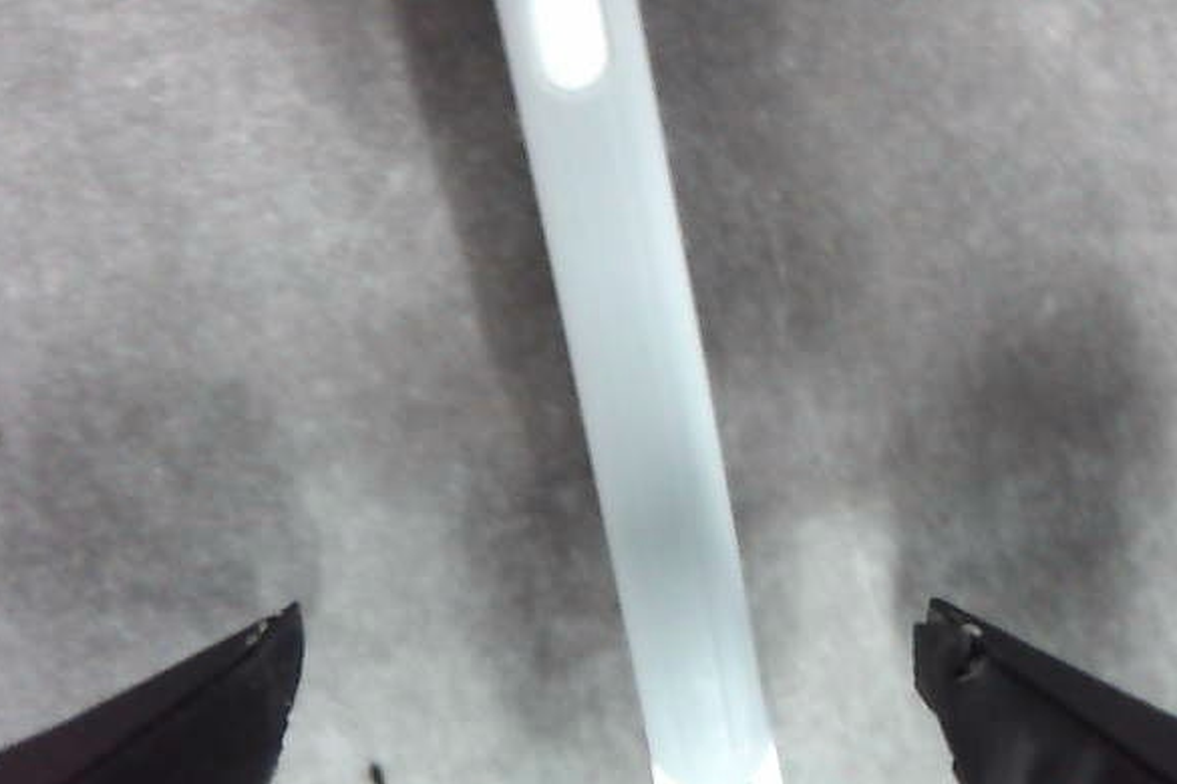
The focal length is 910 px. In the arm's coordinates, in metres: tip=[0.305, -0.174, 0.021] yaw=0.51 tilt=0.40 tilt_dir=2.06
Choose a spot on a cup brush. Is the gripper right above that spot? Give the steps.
Cup brush: at (640, 451)
Spot straight below the gripper: (614, 634)
Offset right in the picture ≈ 0.003 m
Offset up in the picture ≈ 0.027 m
Picture right, in the arm's axes = (cos(yaw), sin(yaw)) = (cos(0.51), sin(0.51)) = (0.873, 0.488)
Picture up, in the arm's axes = (-sin(yaw), cos(yaw)) = (-0.488, 0.873)
Move = offset right × picture right + offset up × picture up = 0.003 × (0.873, 0.488) + 0.027 × (-0.488, 0.873) = (-0.011, 0.025) m
New position = tip + move = (0.305, -0.174) + (-0.011, 0.025) = (0.294, -0.149) m
Distance to move = √((-0.011)² + 0.025²) = 0.027 m
Lined up (within 0.02 m)? 0.027 ≥ 0.02, so no
